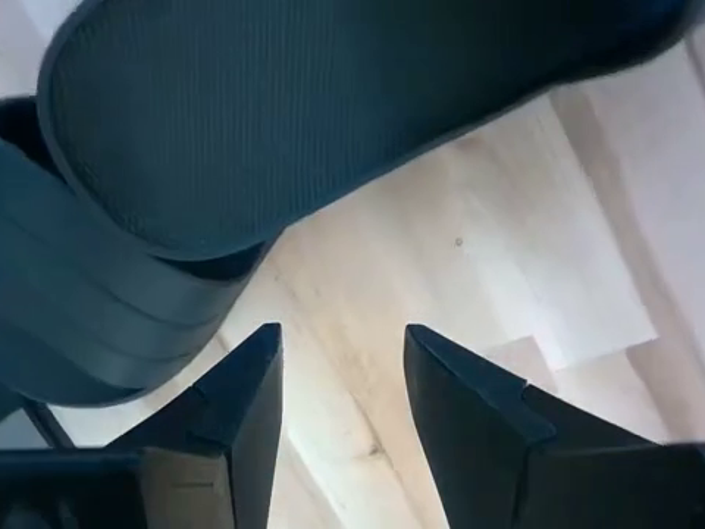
Is the spot at pixel (x=492, y=378) at less than 10 centimetres from the camera? -> Yes.
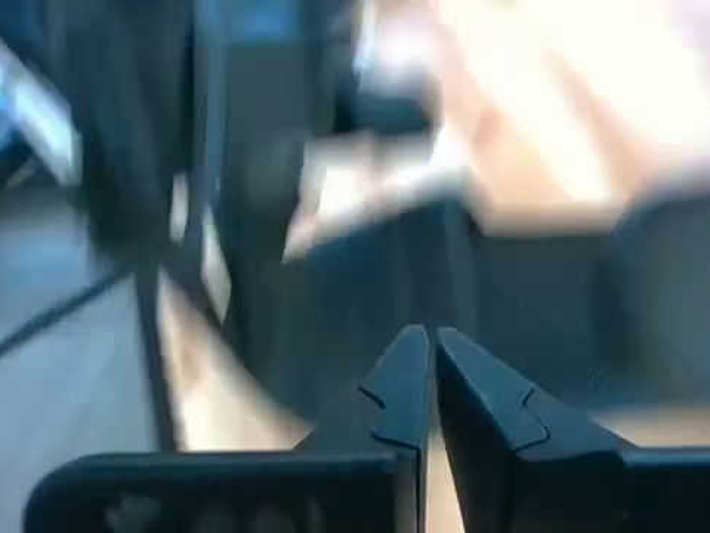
Is the spot at pixel (x=422, y=311) at less than 13 centimetres from the camera? -> No.
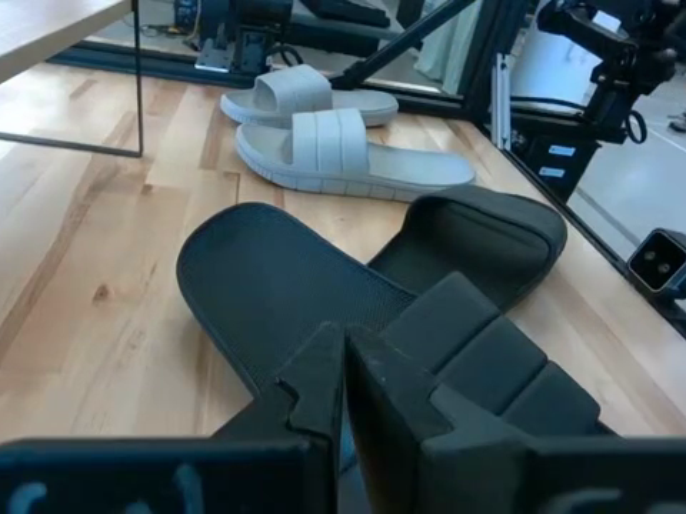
Is the spot at pixel (x=285, y=189) at less than 69 centimetres from the camera? -> Yes.
